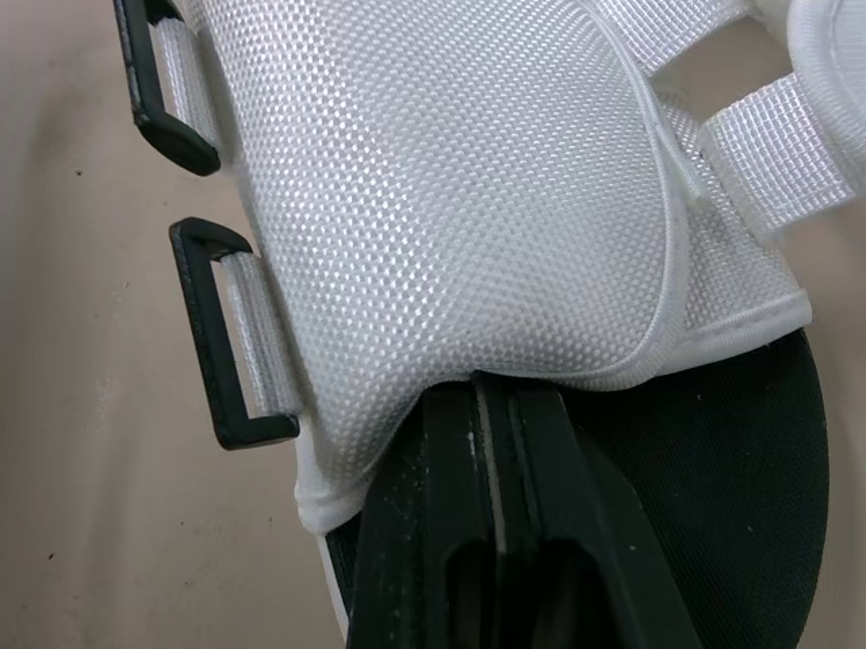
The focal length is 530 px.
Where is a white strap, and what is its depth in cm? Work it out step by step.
Pixel: (767, 152)
Opposite edges: (741, 101), (808, 215)
Apparent span = sqrt((808 - 741)**2 + (215 - 101)**2) = 132 px
Real span ~ 2.5 cm
Depth = focal length * real span / apparent span = 530 * 2.5 / 132 = 10.0 cm
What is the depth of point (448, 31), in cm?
9.2
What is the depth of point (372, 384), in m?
0.073
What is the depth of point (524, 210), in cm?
7.9
